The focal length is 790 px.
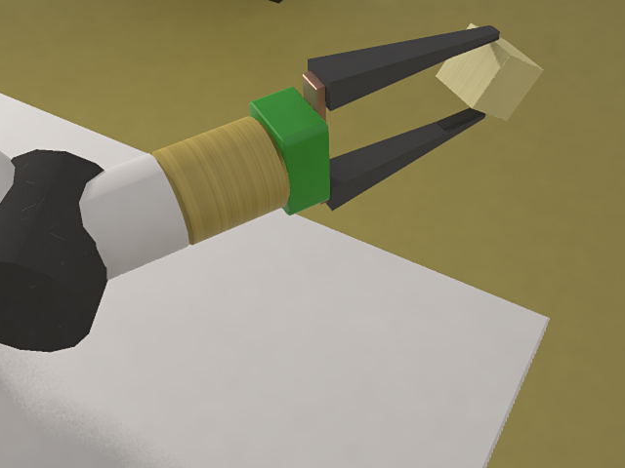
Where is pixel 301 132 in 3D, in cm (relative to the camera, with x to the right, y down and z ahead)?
(-0.6, -5.5, 42.2)

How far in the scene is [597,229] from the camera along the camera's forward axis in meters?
1.98

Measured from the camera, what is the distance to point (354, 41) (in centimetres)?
254.7

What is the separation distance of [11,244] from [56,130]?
0.48 m

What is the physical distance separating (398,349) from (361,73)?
0.28m

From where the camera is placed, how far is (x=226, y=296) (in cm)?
67.1

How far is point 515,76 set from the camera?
1.585ft

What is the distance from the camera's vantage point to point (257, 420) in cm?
59.0

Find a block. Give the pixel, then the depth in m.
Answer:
(490, 77), 0.475 m

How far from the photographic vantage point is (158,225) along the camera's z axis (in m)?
0.41

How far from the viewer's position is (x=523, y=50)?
8.302 ft

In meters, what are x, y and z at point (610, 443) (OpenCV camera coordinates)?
(0.598, 0.420, 1.572)

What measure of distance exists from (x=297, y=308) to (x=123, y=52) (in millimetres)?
2013

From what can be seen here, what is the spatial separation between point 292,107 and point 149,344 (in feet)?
0.93

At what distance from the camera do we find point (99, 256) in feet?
1.30
